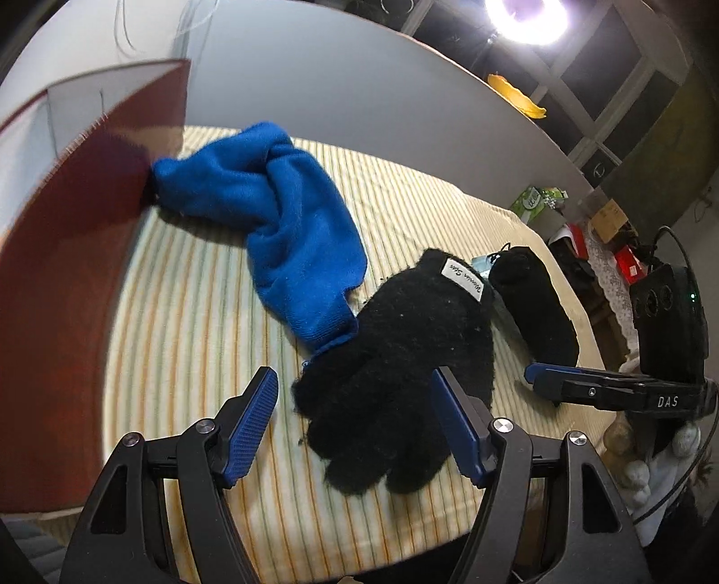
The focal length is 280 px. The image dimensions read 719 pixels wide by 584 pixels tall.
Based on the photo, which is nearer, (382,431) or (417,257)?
(382,431)

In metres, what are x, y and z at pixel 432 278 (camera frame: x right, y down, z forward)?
(0.058, -0.016, 0.198)

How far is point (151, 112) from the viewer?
0.105 m

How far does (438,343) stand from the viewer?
163mm

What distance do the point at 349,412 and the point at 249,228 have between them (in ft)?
0.409

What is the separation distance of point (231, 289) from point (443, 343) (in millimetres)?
135

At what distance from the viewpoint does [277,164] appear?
0.544 feet

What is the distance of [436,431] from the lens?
0.441ft

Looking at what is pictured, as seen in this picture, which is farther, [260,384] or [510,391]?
[510,391]

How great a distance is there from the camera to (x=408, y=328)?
159 mm

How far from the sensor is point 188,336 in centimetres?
13.1

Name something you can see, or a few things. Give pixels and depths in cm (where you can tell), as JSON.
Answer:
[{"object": "crumpled blue cloth", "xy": [278, 211], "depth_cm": 16.2}, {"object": "black knit glove", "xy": [395, 359], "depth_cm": 14.5}, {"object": "striped cloth", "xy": [188, 323], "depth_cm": 13.5}, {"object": "dark red box", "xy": [67, 278]}, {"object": "black pouch", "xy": [534, 305], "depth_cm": 21.7}]

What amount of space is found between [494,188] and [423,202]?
0.691 meters

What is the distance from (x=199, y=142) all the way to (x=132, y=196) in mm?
150

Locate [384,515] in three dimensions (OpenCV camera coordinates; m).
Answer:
(0.017, 0.118, 0.115)

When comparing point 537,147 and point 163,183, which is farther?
point 537,147

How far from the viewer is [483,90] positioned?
1.647 ft

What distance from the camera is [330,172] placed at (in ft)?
0.879
